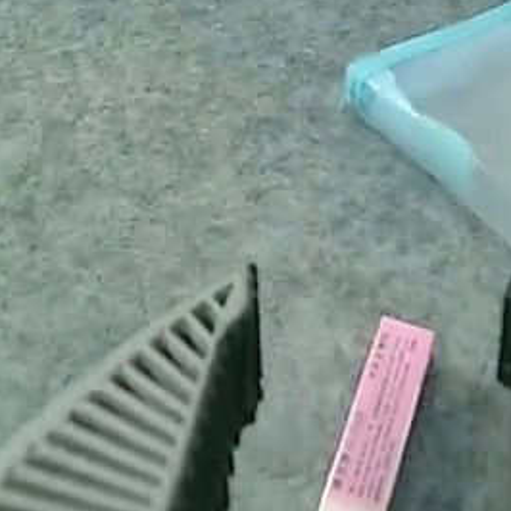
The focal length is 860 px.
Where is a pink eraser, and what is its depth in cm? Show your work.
Location: (377, 433)
Edges: (345, 427), (406, 446)
Apparent size = sqrt((406 - 345)^2 + (446 - 427)^2) = 64 px
Actual size ≈ 1.5 cm
Depth = focal length * actual size / apparent size = 860 * 1.5 / 64 = 20.2 cm
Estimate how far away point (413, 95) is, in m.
0.287
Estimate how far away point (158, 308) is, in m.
0.244
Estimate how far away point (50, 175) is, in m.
0.272
